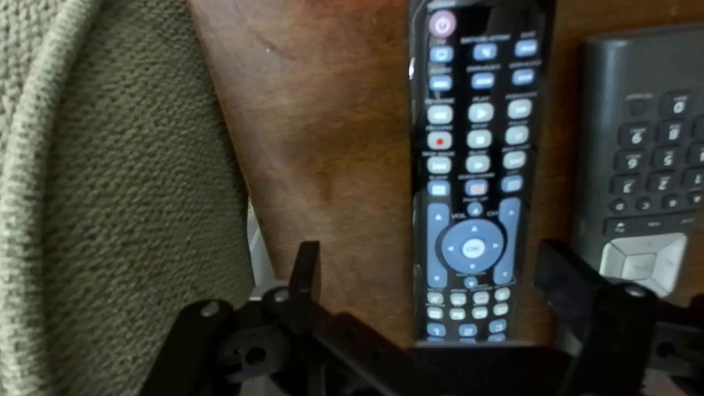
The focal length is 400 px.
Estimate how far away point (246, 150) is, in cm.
17.7
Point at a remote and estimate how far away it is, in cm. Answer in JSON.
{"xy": [480, 40], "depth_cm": 13.1}
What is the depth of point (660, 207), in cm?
15.8
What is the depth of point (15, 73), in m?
0.109
